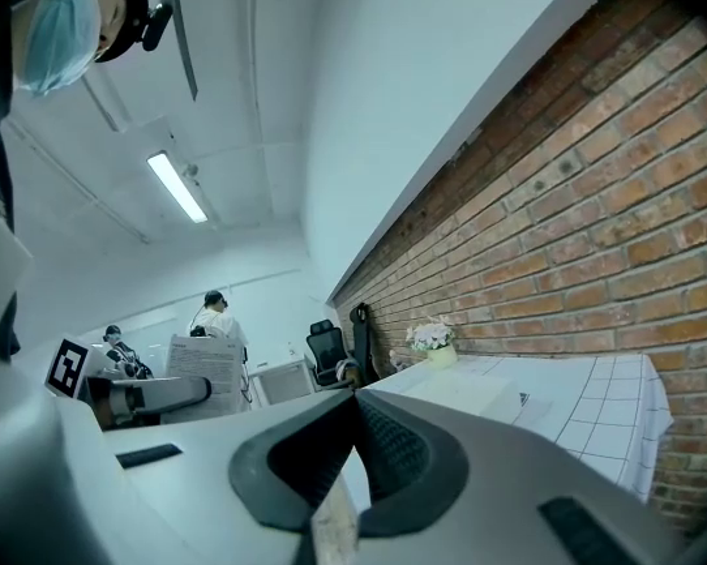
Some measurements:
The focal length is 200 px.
Input: Point (172,247) is how far from point (407,253)?
Options: 57 centimetres | 415 centimetres | 213 centimetres | 110 centimetres
Output: 415 centimetres
Input: Point (519,375) is how far from point (320,244)?
Options: 219 centimetres | 148 centimetres
Output: 219 centimetres
Input: Point (429,247) is how far from point (478,369)?
Options: 34 centimetres | 84 centimetres | 53 centimetres | 21 centimetres
Output: 53 centimetres
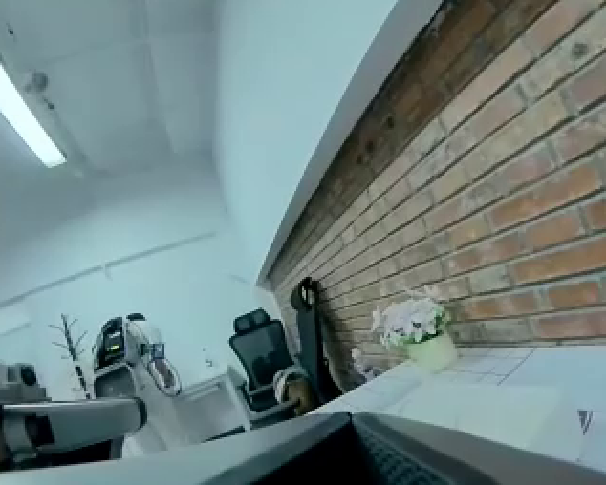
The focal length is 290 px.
Input: Point (182,168) is how far from point (496,121)?
Options: 744 centimetres | 354 centimetres
Output: 354 centimetres
Input: Point (287,325) is how far from point (432,170)?
Options: 1049 centimetres | 244 centimetres | 118 centimetres | 506 centimetres
Output: 244 centimetres
Input: Point (238,226) is how far from point (272,161)?
Options: 582 centimetres | 172 centimetres | 316 centimetres
Output: 172 centimetres
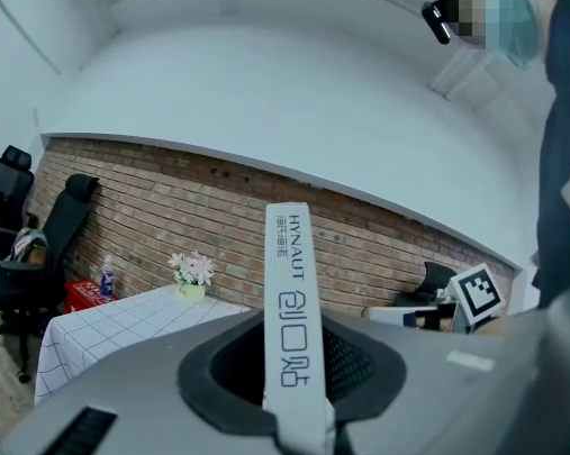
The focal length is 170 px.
Input: Point (249,97) is how far from point (145,330)?
Options: 203 centimetres | 680 centimetres | 372 centimetres | 111 centimetres
Output: 111 centimetres
Input: Point (378,208) is how far from point (331,105)?
Options: 46 centimetres | 65 centimetres
Output: 65 centimetres
Input: Point (409,132) is how far from point (156,142)?
Options: 244 centimetres | 396 centimetres | 151 centimetres
Output: 151 centimetres
